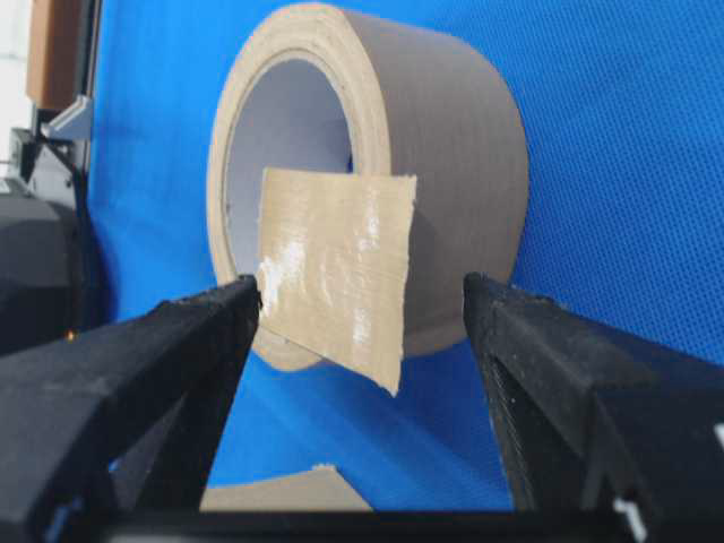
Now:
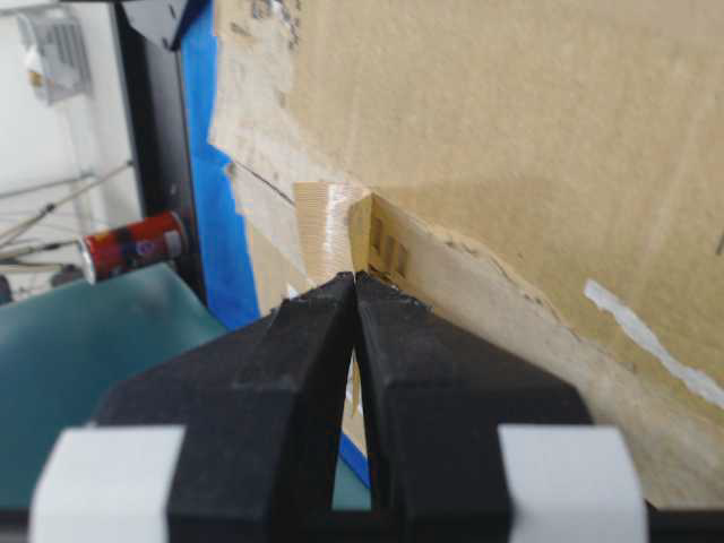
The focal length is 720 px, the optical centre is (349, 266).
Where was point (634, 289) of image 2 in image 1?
out of view
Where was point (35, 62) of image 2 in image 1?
out of view
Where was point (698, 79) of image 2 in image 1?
out of view
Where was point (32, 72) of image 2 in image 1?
out of view
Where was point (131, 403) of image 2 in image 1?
on the gripper
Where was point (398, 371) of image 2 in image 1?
on the gripper
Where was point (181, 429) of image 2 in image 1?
moved
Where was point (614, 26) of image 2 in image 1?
out of view
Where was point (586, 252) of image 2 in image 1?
out of view
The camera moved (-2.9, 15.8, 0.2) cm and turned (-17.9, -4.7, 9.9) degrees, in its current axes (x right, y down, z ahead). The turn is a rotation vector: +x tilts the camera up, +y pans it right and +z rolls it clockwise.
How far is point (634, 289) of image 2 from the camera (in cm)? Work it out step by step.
Match in image 1: out of view, so can't triangulate
Depth by eye ≈ 11.4 cm
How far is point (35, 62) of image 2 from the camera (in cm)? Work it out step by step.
Match in image 1: out of view, so can't triangulate
Depth by eye ≈ 478.3 cm
